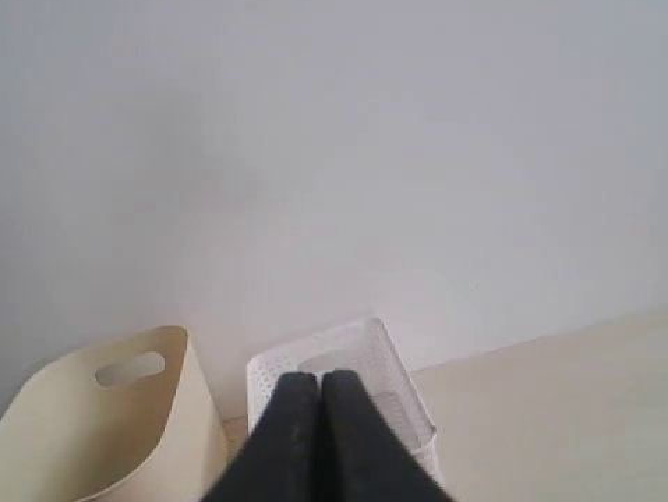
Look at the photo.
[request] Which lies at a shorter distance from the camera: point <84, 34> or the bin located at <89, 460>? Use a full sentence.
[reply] Of point <84, 34> and the bin located at <89, 460>, nearest the camera position is point <84, 34>.
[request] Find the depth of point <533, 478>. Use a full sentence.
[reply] From the look of it, point <533, 478> is 570 millimetres from the camera.
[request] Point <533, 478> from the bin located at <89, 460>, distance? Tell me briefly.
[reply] Straight-line distance, point <533, 478> to the bin located at <89, 460>: 440 millimetres.
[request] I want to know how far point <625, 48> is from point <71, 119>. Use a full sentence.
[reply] distance from point <625, 48> to point <71, 119> is roughly 491 millimetres
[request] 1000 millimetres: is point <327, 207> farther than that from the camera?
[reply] no
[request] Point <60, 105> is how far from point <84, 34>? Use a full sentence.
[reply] The estimated distance from point <60, 105> to point <84, 34> is 69 millimetres.
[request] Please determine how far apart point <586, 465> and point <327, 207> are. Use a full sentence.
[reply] The segment joining point <586, 465> and point <327, 207> has a length of 312 millimetres.
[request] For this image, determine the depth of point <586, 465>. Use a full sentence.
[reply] From the look of it, point <586, 465> is 568 millimetres from the camera.
